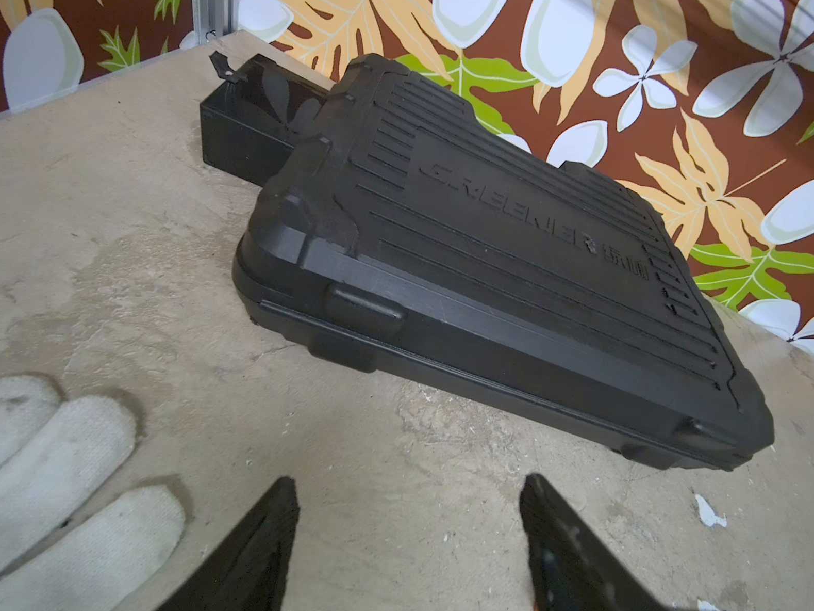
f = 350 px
remaining end effector advance to the small black box at x=245, y=129: 20.9cm
vertical aim offset for the small black box at x=245, y=129, gripper frame: 7.7cm up
the small black box at x=245, y=129 L-R distance from jaws: 12.1cm to the left
